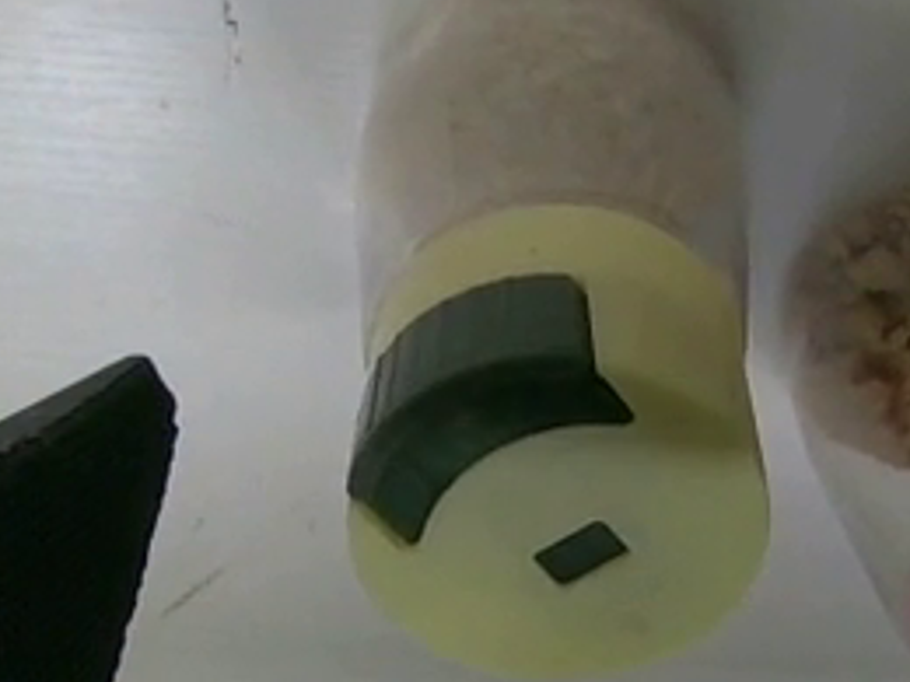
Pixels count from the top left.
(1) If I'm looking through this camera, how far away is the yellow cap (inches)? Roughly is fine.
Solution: 6
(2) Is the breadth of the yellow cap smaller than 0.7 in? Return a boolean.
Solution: False
